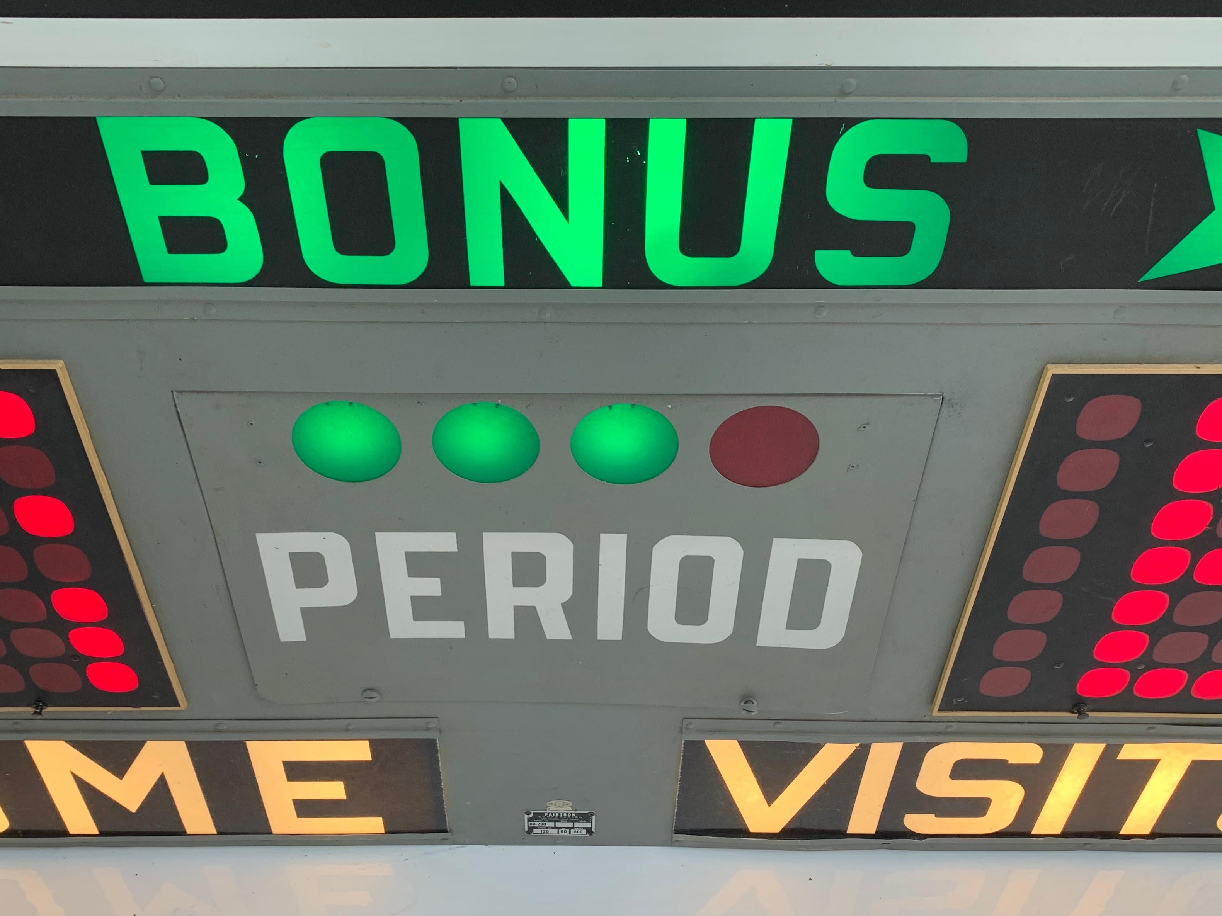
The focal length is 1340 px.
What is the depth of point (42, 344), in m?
0.77
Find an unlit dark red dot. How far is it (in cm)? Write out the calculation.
Position in the image: (764, 446)
Opposite edges: (710, 454), (817, 439)
Span in the image = √((817 − 710)² + (454 − 439)²) = 108 px
Physical span ≈ 6.5 cm
Depth = focal length × physical span / span in the image = 1340 × 6.5 / 108 = 80.6 cm
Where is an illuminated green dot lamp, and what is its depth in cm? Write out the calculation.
Position in the image: (624, 443)
Opposite edges: (569, 445), (678, 443)
Span in the image = √((678 − 569)² + (445 − 443)²) = 109 px
Physical span ≈ 6.6 cm
Depth = focal length × physical span / span in the image = 1340 × 6.6 / 109 = 81.1 cm
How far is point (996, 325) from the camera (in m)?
0.76
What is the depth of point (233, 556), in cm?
85.2
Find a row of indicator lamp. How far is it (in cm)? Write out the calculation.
Position in the image: (591, 442)
Opposite edges: (292, 442), (816, 446)
Span in the image = √((816 − 292)² + (446 − 442)²) = 524 px
Physical span ≈ 31.5 cm
Depth = focal length × physical span / span in the image = 1340 × 31.5 / 524 = 80.6 cm
